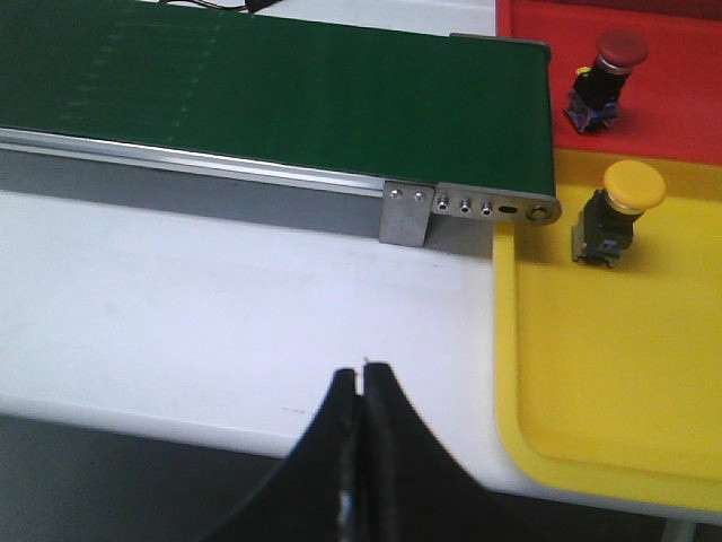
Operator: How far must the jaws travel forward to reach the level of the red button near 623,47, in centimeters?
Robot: The red button near 623,47 is 35.0 cm ahead.
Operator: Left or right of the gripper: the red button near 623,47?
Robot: Right for the red button near 623,47.
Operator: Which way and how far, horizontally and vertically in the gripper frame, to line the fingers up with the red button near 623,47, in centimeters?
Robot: It's 19.3 cm right and 7.1 cm up in the gripper's frame.
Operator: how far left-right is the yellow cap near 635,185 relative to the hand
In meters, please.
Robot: 0.167 m right, approximately.
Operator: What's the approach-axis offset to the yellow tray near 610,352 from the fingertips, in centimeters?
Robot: Still 22.4 cm.
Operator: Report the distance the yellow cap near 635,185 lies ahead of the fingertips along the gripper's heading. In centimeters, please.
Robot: About 24.3 cm, forward only.
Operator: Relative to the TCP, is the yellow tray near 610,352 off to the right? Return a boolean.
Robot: True
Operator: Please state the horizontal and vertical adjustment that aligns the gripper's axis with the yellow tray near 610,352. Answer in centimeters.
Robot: Move 16.1 cm right and 11.5 cm down.
